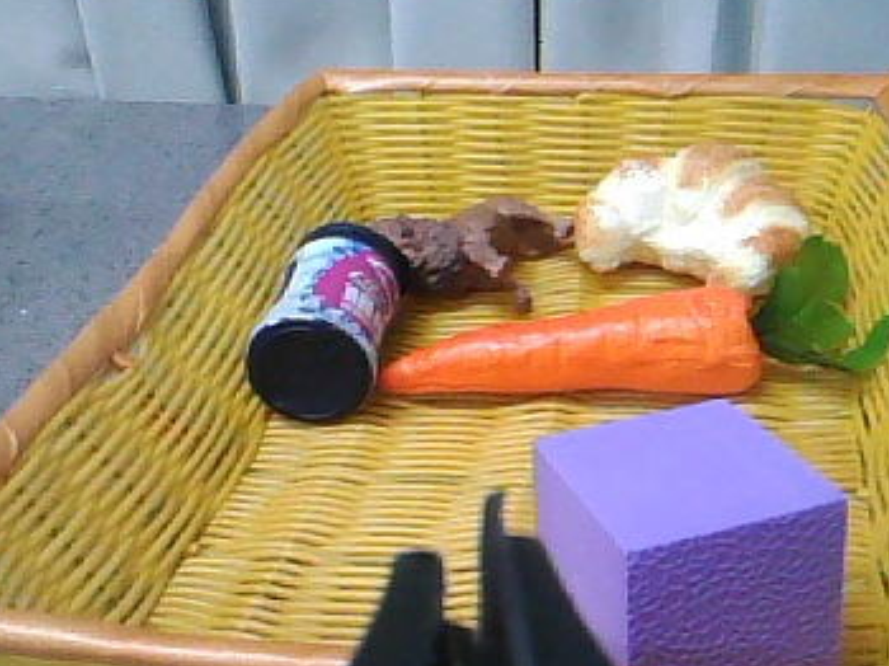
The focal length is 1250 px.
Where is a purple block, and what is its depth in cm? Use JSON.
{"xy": [692, 532], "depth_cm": 29.2}
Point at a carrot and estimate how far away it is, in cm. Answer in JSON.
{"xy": [687, 341], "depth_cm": 45.7}
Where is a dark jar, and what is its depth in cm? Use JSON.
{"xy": [313, 346], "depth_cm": 44.5}
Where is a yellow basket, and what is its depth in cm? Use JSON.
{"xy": [156, 550], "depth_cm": 38.7}
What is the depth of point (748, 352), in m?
0.458
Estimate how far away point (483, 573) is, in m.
0.106
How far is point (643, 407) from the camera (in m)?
0.464
